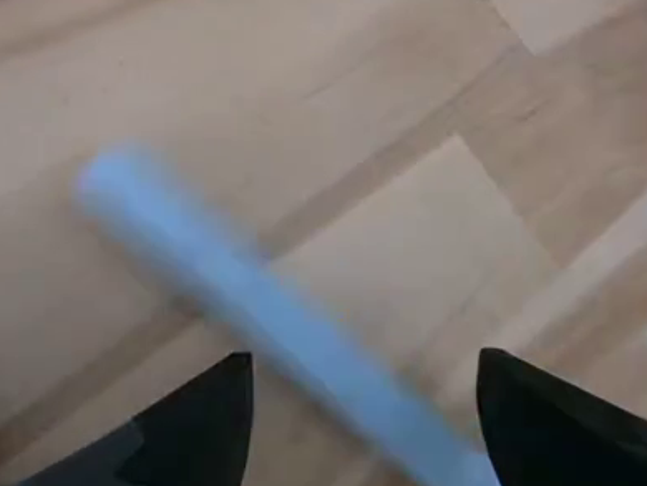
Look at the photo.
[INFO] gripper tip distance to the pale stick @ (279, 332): 2.0 cm
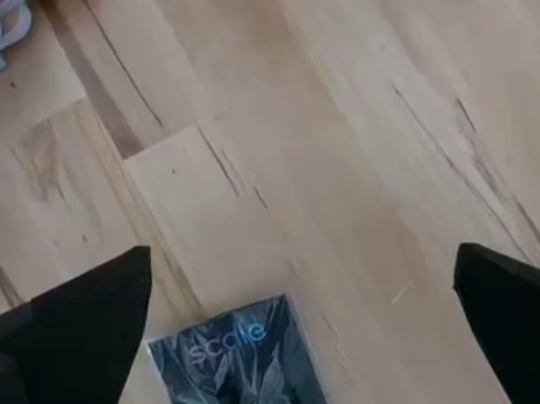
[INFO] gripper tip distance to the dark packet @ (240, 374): 8.5 cm
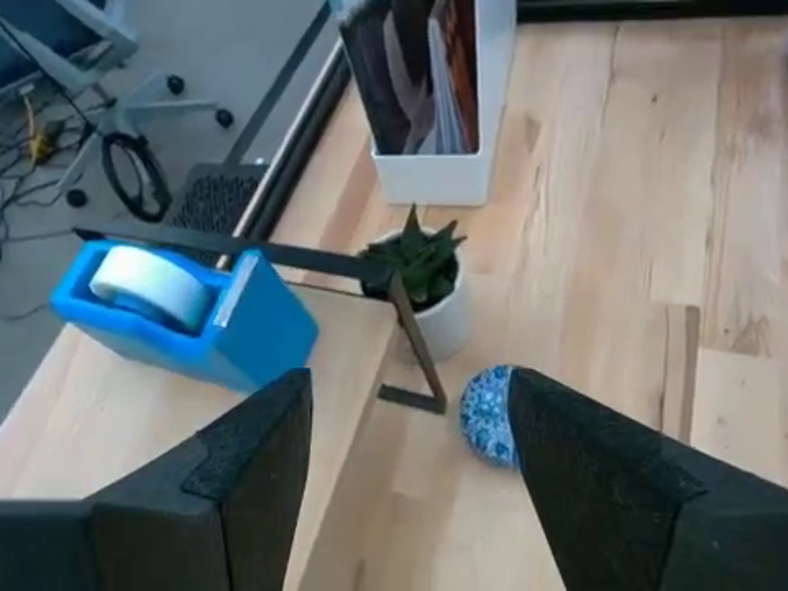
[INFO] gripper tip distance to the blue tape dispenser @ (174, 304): 16.0 cm
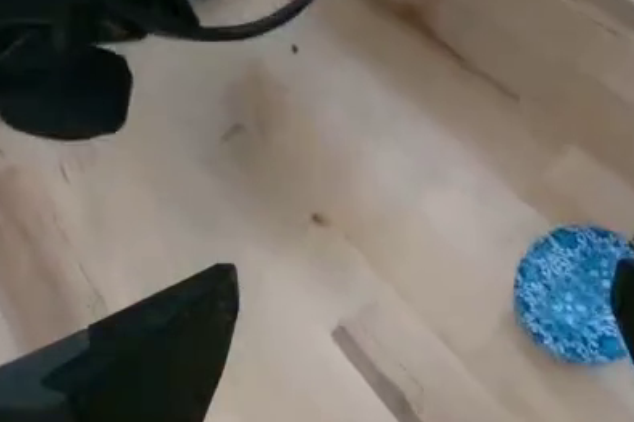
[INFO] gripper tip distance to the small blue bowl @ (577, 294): 14.7 cm
